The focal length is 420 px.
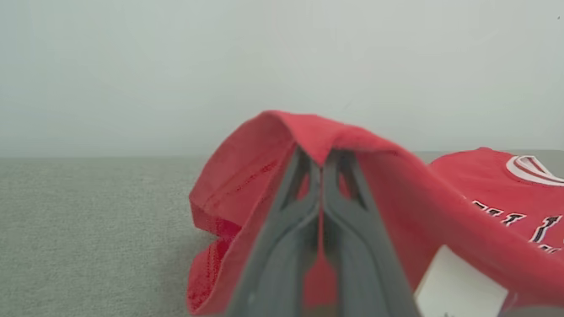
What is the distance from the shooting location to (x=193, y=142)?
23.51 inches

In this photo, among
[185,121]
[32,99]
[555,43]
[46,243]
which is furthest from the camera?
[555,43]

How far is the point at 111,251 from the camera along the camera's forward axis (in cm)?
29.7

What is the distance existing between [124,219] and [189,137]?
0.902 ft

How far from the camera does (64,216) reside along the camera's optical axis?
32.1 cm

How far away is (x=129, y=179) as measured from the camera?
0.376m

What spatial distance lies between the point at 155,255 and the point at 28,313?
7.7 cm

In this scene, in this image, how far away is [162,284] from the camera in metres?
0.279

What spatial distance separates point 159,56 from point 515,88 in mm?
627

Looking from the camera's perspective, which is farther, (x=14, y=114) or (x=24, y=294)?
(x=14, y=114)

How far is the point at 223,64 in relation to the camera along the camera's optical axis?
0.548 metres

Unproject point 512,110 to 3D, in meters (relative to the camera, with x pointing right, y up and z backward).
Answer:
(0.440, 0.091, -0.754)

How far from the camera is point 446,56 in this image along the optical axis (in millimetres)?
646

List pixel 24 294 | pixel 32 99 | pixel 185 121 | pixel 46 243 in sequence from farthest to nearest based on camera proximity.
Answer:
pixel 185 121, pixel 32 99, pixel 46 243, pixel 24 294

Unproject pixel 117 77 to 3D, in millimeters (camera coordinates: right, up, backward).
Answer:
(-206, 102, -520)

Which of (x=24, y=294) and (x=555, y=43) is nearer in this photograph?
(x=24, y=294)

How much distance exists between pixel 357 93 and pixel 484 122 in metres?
0.291

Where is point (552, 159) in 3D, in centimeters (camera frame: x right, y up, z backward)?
(43.9, -0.4, -64.1)

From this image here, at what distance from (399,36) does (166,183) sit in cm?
41.3

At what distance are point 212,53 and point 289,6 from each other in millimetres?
120

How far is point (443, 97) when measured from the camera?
687 mm

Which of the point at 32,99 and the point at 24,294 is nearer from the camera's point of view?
the point at 24,294

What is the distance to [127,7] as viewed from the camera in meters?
0.479
